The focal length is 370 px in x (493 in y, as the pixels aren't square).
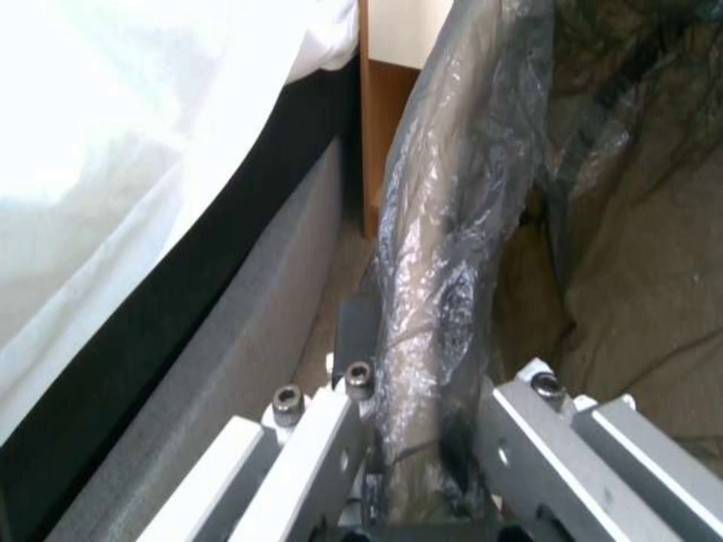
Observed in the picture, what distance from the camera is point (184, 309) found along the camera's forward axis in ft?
1.279

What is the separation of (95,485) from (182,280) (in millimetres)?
160

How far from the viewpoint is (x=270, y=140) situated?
0.439 metres

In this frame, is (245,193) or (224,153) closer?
(224,153)

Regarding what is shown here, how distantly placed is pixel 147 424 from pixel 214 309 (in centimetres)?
11.4

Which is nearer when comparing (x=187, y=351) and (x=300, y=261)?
(x=187, y=351)

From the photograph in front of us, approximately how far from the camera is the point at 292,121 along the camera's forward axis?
18.55 inches

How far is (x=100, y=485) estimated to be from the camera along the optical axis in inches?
13.39

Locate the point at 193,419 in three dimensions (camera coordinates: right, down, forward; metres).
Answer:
(-0.168, 0.111, 0.373)

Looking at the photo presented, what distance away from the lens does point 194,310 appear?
40.7 cm

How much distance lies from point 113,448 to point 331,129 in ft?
1.372

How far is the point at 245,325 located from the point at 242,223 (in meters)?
0.091

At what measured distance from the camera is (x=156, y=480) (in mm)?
346

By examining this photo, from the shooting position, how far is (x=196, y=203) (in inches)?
9.82

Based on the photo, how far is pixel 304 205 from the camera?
532 mm

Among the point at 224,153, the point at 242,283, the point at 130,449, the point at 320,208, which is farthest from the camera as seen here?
the point at 320,208

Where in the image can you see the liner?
(444,249)

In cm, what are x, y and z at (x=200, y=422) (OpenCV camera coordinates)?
(-16.5, 11.6, 38.2)
